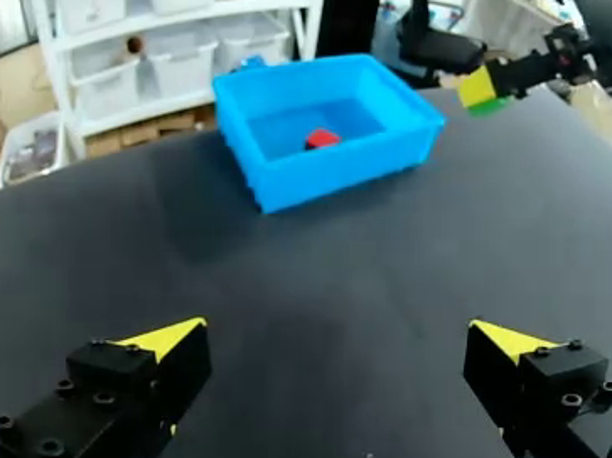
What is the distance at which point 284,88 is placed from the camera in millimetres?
429

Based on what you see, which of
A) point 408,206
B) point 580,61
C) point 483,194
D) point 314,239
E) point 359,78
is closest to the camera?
point 580,61

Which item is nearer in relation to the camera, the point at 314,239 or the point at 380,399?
the point at 380,399

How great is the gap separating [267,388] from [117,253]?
0.19 metres

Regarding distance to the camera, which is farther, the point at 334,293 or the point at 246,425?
the point at 334,293

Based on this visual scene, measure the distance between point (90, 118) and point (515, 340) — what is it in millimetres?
1645

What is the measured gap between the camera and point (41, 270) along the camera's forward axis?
0.28m

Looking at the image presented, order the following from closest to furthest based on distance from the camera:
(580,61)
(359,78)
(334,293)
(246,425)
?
(580,61)
(246,425)
(334,293)
(359,78)

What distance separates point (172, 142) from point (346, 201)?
0.738ft

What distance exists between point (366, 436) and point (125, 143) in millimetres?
1541

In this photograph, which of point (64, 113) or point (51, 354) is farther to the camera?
point (64, 113)

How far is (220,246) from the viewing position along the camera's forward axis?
1.085 feet

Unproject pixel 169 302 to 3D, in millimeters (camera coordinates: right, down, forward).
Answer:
(-119, 65, 290)

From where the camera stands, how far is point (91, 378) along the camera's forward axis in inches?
2.77

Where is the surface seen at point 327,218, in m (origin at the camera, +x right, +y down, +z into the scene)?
(0.022, -0.011, 0.363)

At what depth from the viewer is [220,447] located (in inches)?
8.85

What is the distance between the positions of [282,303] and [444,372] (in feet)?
0.50

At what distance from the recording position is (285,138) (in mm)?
428

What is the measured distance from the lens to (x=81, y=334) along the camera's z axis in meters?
0.26

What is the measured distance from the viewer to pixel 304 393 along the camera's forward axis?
258 mm

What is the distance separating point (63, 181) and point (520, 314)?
53.0 cm

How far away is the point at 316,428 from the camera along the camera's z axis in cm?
24.1

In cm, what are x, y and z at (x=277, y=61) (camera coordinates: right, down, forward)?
(-14.1, -75.5, 148.4)
